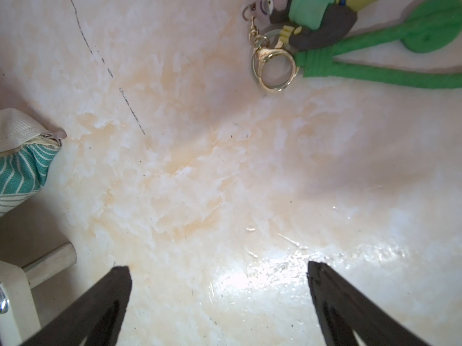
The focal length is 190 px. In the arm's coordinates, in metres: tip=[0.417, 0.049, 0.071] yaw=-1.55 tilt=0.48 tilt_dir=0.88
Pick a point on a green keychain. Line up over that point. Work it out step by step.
Green keychain: at (434, 24)
Going straight down, the gripper lands at: (247, 228)
Gap right in the picture ≈ 0.088 m
Gap up in the picture ≈ 0.115 m
Picture right, in the arm's axes = (cos(yaw), sin(yaw)) = (cos(-1.55), sin(-1.55)) = (0.021, -1.000)
Picture up, in the arm's axes = (-sin(yaw), cos(yaw)) = (1.000, 0.021)
Move = gap right × picture right + gap up × picture up = 0.088 × (0.021, -1.000) + 0.115 × (1.000, 0.021) = (0.117, -0.086) m
New position = tip + move = (0.417, 0.049) + (0.117, -0.086) = (0.534, -0.037) m
Distance to move = √(0.117² + (-0.086)²) = 0.145 m
Lined up before the move (within 0.02 m)? 0.145 ≥ 0.02, so no
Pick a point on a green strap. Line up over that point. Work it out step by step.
Green strap: at (315, 60)
Going straight down, the gripper lands at: (247, 228)
Gap right in the picture ≈ 0.038 m
Gap up in the picture ≈ 0.105 m
Picture right, in the arm's axes = (cos(yaw), sin(yaw)) = (cos(-1.55), sin(-1.55)) = (0.021, -1.000)
Picture up, in the arm's axes = (-sin(yaw), cos(yaw)) = (1.000, 0.021)
Move = gap right × picture right + gap up × picture up = 0.038 × (0.021, -1.000) + 0.105 × (1.000, 0.021) = (0.106, -0.036) m
New position = tip + move = (0.417, 0.049) + (0.106, -0.036) = (0.523, 0.013) m
Distance to move = √(0.106² + (-0.036)²) = 0.112 m
Lined up before the move (within 0.02 m)? 0.112 ≥ 0.02, so no
